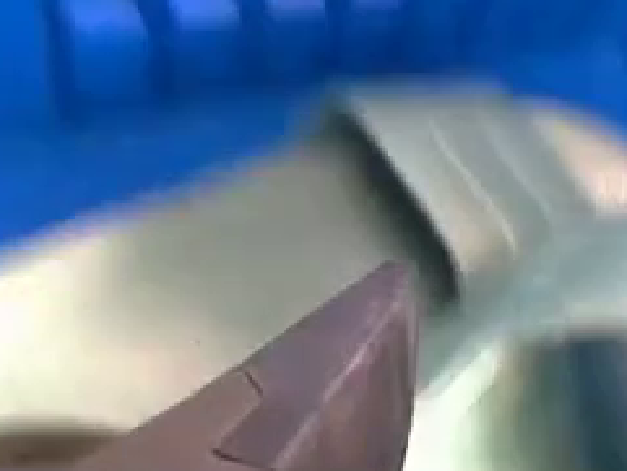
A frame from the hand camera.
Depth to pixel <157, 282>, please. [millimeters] 288 mm from the camera.
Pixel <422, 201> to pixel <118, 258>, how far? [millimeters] Roughly 100 mm.
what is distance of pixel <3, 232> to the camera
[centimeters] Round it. Pixel <3, 232> sits about 31 cm away.
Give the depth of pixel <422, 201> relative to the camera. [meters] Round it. Around 0.26 m.
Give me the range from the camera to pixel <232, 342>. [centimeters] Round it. 28 cm from the camera.
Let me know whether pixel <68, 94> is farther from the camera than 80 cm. no
